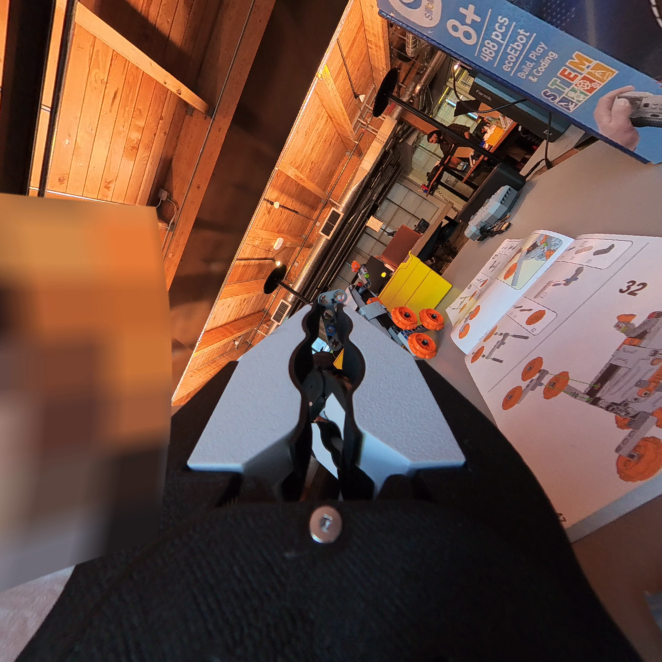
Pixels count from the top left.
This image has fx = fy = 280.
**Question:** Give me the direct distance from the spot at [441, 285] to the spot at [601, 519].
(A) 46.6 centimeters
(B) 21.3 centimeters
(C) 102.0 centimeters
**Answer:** A

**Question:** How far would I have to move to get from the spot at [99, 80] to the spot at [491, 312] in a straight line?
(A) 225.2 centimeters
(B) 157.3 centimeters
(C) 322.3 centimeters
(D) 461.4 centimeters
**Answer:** C

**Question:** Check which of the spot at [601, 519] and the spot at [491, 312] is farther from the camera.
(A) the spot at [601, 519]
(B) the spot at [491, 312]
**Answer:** B

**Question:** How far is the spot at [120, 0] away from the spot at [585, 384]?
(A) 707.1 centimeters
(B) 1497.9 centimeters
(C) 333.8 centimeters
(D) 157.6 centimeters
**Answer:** C

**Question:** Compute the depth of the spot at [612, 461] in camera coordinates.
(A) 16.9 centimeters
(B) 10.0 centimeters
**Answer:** B

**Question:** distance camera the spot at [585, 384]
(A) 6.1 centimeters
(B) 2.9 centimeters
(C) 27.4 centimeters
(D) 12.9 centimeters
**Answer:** D

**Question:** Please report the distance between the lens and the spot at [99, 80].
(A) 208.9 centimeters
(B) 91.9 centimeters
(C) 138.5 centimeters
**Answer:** A

